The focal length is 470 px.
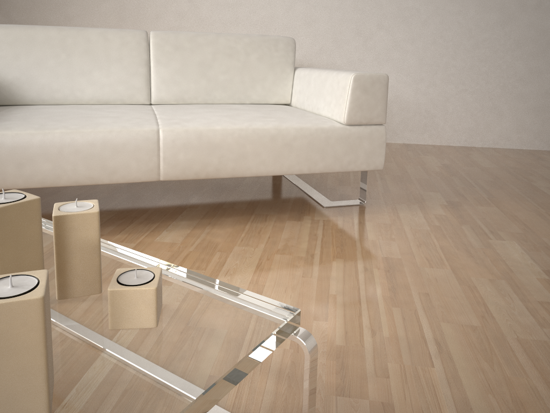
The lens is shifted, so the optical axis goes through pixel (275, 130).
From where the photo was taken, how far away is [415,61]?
11.5 feet

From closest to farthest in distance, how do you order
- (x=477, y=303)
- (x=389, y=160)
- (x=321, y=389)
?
(x=321, y=389) < (x=477, y=303) < (x=389, y=160)

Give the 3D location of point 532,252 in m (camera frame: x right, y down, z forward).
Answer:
(0.87, 0.41, 1.59)

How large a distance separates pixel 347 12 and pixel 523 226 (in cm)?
215

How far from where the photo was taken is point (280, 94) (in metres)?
2.35

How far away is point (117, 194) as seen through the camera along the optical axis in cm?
212

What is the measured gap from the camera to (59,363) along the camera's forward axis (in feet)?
1.89

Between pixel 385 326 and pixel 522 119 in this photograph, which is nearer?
pixel 385 326

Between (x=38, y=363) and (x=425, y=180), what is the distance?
2.28 meters

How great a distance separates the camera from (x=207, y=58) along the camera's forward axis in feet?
7.39

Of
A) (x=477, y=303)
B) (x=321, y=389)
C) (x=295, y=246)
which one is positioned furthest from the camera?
(x=295, y=246)

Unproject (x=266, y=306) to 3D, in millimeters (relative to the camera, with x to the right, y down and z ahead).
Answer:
(-13, 269, 722)

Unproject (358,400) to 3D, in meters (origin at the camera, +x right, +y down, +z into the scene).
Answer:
(0.16, 0.50, 0.88)

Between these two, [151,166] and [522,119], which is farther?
[522,119]

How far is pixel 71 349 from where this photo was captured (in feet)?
1.99

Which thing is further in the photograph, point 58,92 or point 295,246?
point 58,92

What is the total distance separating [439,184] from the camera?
8.01 ft

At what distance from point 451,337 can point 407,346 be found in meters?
0.12

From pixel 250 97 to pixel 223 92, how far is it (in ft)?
0.44

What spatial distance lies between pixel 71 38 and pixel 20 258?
167cm

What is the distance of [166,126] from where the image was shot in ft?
5.39

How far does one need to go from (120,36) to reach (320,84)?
0.95 metres

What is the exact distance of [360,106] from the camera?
5.97ft
